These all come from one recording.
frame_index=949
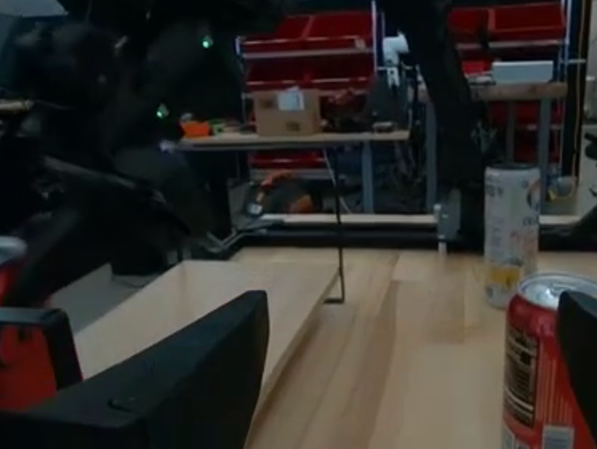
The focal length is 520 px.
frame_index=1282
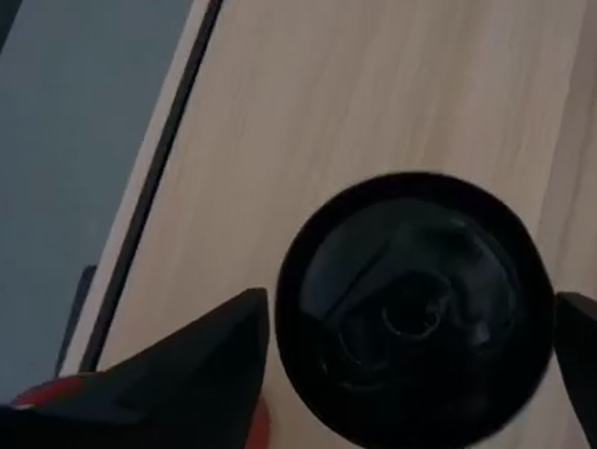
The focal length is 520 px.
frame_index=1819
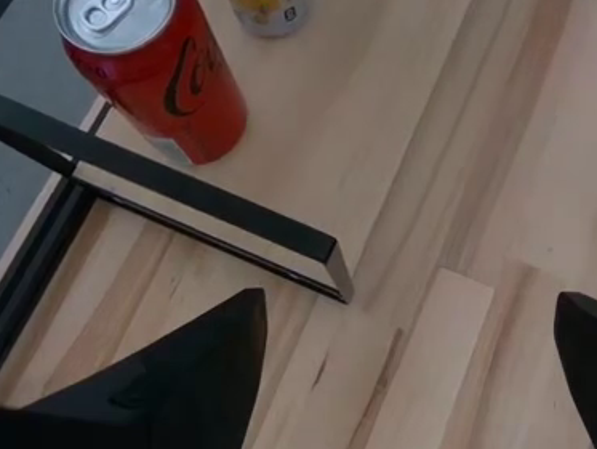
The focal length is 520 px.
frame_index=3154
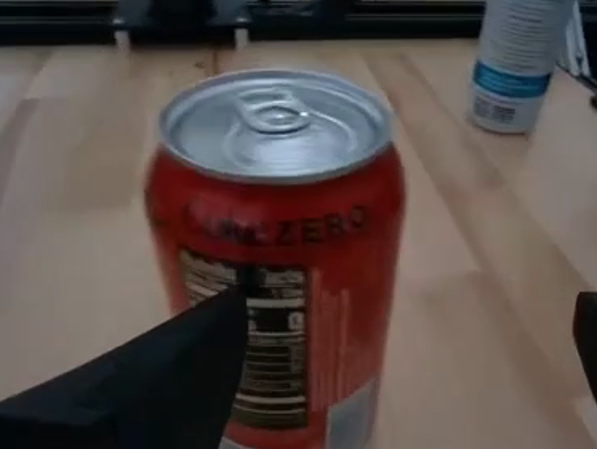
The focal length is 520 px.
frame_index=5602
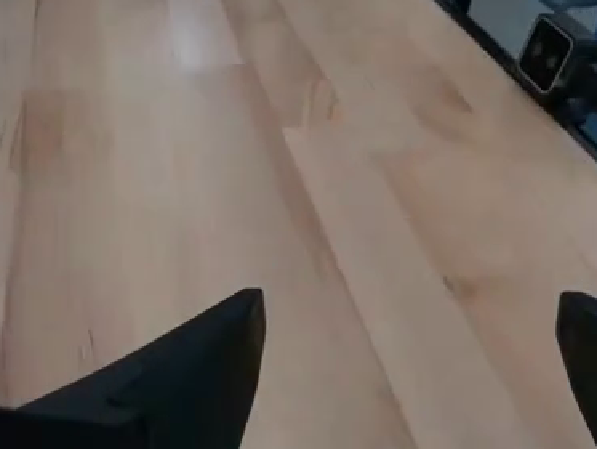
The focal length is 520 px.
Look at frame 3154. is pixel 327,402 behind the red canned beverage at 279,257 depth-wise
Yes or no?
yes
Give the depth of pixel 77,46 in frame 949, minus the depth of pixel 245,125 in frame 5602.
-5 centimetres
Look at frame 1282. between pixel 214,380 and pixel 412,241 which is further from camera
pixel 412,241
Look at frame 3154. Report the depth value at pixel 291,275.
11 centimetres
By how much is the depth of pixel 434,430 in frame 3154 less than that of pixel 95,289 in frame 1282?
12 centimetres
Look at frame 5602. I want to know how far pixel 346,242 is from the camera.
26 centimetres
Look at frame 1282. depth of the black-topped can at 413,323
10 centimetres
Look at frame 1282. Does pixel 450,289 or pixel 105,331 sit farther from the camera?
pixel 105,331
